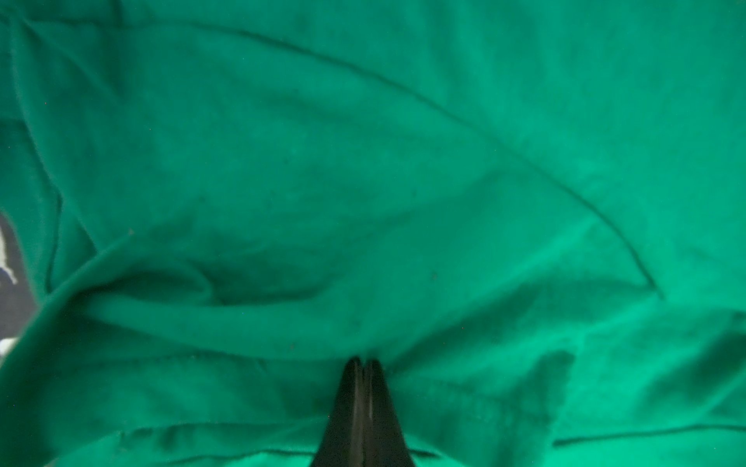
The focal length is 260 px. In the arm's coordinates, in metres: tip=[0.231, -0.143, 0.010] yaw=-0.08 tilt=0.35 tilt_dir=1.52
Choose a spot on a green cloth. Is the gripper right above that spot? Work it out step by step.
Green cloth: pixel (441, 187)
Spot straight below the gripper: (366, 375)
Gap right in the image ≈ 0.025 m
Gap up in the image ≈ 0.063 m
Image right, in the arm's axes = (cos(yaw), sin(yaw)) = (cos(-0.08), sin(-0.08)) = (0.997, -0.080)
Image up, in the arm's axes = (-sin(yaw), cos(yaw)) = (0.080, 0.997)
Move = gap right × image right + gap up × image up = 0.025 × (0.997, -0.080) + 0.063 × (0.080, 0.997) = (0.030, 0.061) m
Goal = tip + move = (0.231, -0.143) + (0.030, 0.061) = (0.261, -0.082) m
Distance to move = √(0.030² + 0.061²) = 0.068 m
Lined up (within 0.02 m)? 0.068 ≥ 0.02, so no
